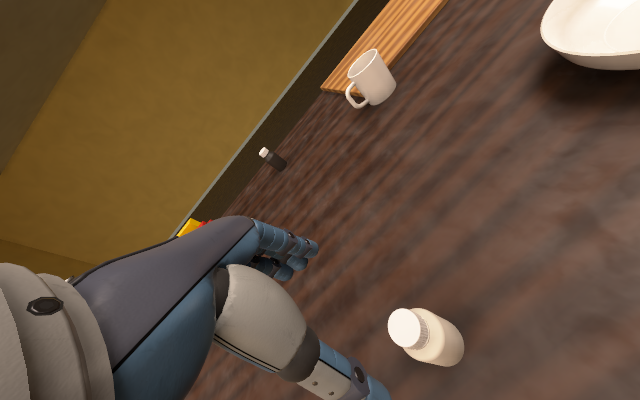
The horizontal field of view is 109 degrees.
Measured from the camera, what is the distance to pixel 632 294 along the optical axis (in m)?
0.179

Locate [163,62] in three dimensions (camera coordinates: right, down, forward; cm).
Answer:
(-311.4, -273.6, 454.1)

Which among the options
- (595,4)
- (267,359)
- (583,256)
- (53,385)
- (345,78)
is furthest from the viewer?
(345,78)

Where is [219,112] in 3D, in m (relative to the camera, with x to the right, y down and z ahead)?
(-2.323, -2.022, 5.274)

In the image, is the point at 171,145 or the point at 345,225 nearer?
the point at 345,225

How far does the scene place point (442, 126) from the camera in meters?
0.394

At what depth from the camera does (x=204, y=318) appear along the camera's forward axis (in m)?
0.061

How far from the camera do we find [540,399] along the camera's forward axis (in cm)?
18.4

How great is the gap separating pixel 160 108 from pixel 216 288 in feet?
20.259

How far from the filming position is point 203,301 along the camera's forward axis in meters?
0.062

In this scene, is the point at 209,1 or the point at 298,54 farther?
the point at 298,54

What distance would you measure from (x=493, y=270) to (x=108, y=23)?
634.7 centimetres

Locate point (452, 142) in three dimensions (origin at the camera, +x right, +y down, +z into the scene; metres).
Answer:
(0.211, -0.092, 0.364)

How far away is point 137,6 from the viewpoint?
4.078 meters

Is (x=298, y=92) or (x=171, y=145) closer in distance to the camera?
(x=298, y=92)

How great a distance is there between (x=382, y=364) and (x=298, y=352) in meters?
0.257

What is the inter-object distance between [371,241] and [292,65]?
5.984m

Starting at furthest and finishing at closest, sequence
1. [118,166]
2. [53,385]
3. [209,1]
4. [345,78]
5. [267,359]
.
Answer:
[118,166] > [209,1] > [345,78] > [267,359] > [53,385]

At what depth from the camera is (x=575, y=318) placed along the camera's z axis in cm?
19.2

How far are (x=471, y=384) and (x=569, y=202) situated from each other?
0.204 meters

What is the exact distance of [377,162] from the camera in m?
0.464

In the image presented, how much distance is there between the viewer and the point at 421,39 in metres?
0.585

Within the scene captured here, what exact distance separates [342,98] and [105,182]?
655.6cm
